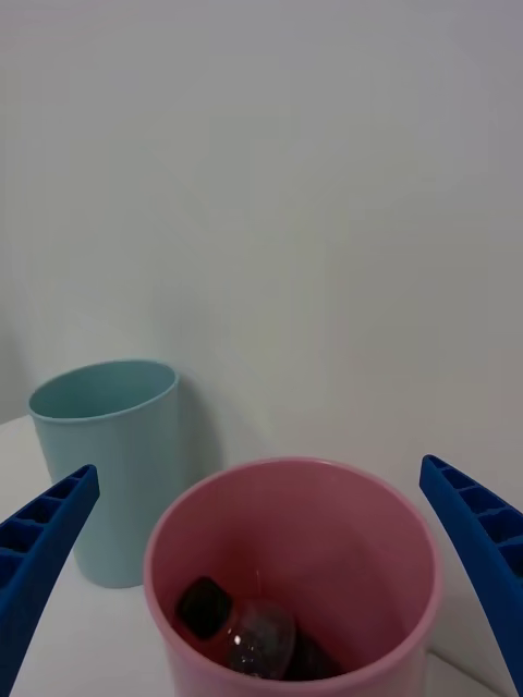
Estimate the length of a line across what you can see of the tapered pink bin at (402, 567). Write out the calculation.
Actual size ≈ 15.3 cm
Opposite edges: (145, 577), (440, 577)
Size in the image = 440 − 145 = 295 px
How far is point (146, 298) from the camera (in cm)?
55.6
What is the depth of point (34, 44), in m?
0.56
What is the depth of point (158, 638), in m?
0.43
